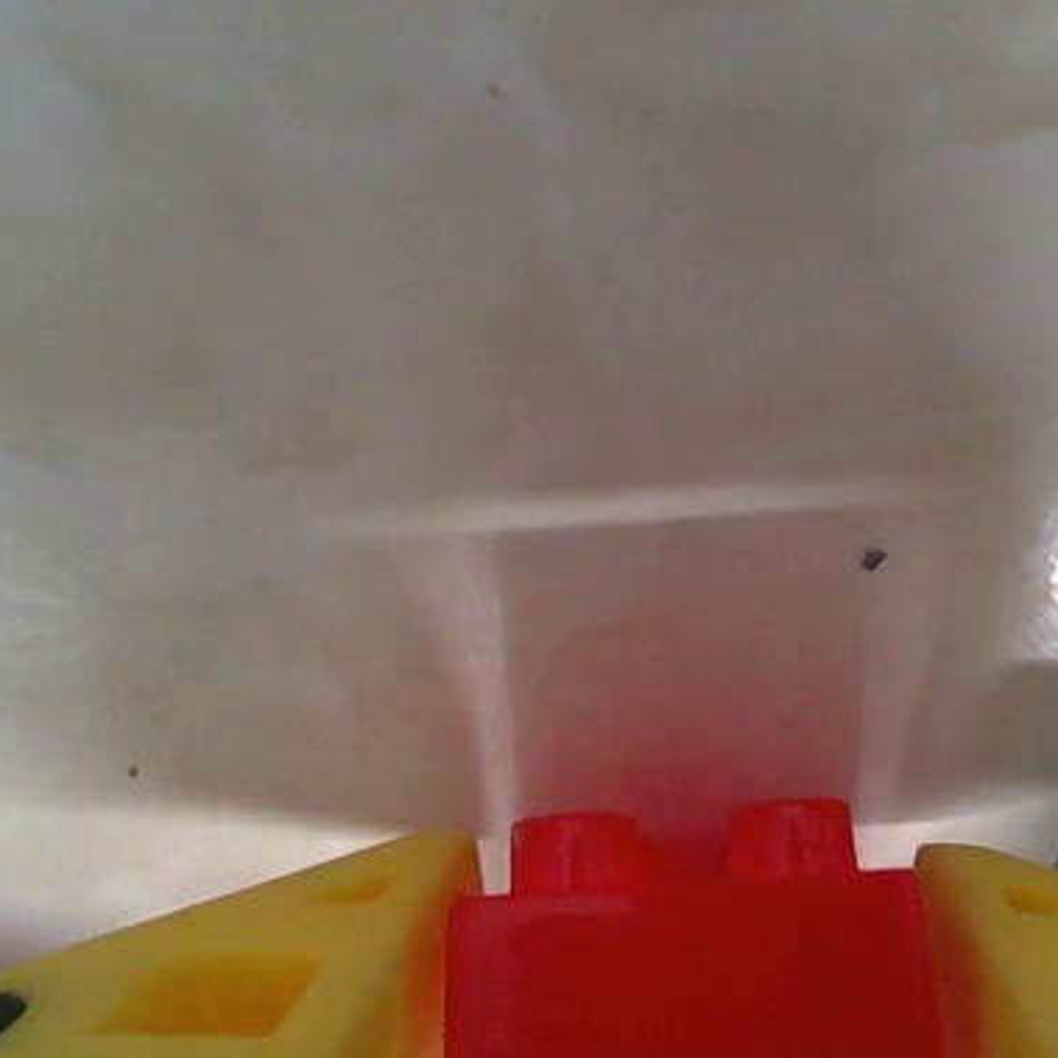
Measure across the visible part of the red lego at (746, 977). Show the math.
Real size: about 3.2 cm
Opposite edges: (448, 977), (930, 977)
Size in the image = 930 - 448 = 482 px
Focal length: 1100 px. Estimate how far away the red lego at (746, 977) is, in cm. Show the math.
Distance from the camera = focal length * real size / size in the image = 1100 * 3.2 / 482 = 7.3 cm
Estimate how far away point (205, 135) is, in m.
0.069
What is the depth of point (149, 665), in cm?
8.9
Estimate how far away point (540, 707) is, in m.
0.093
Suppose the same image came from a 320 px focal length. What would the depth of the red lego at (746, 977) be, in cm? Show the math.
Distance from the camera = focal length * real size / size in the image = 320 * 3.2 / 482 = 2.1 cm
